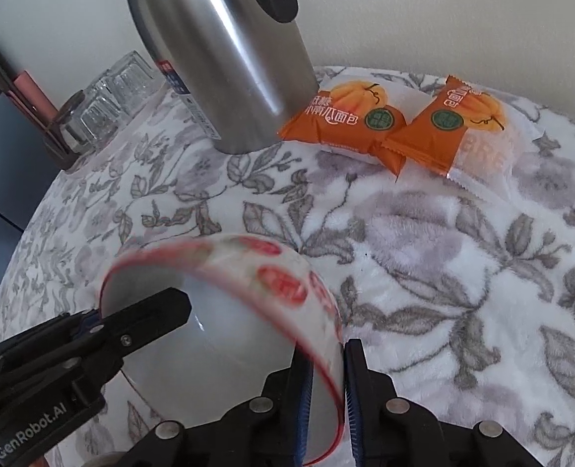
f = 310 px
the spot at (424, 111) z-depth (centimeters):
17.8
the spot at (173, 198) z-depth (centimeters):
28.8
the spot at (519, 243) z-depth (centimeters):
14.3
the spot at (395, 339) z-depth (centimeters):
15.1
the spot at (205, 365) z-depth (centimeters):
15.3
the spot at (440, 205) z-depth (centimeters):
17.6
